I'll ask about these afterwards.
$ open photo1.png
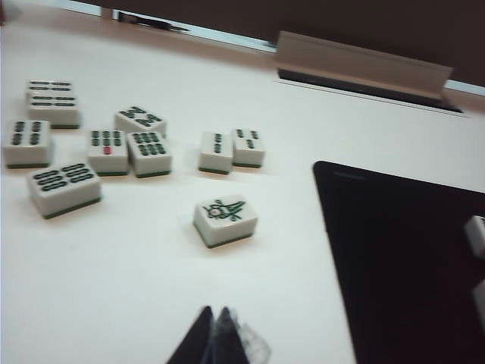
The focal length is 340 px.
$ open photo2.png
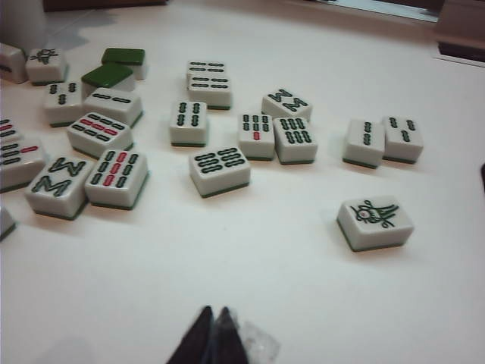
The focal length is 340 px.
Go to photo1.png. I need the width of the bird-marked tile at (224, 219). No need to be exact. 5 cm.
